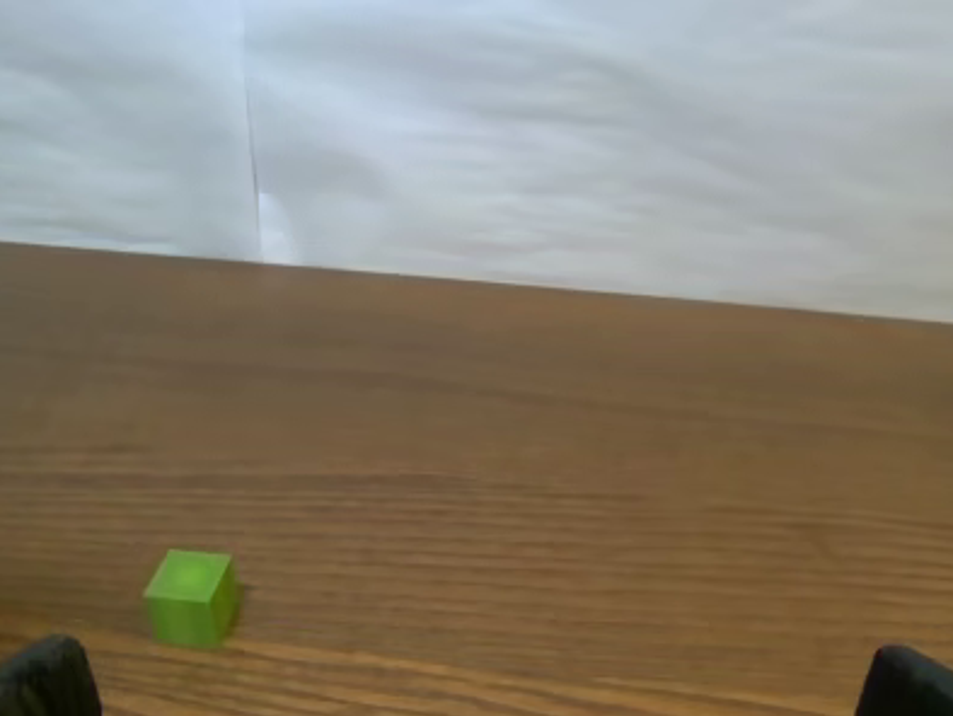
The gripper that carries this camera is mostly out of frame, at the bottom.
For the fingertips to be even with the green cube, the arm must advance 17 cm.
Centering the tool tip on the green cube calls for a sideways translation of 11 cm to the left.
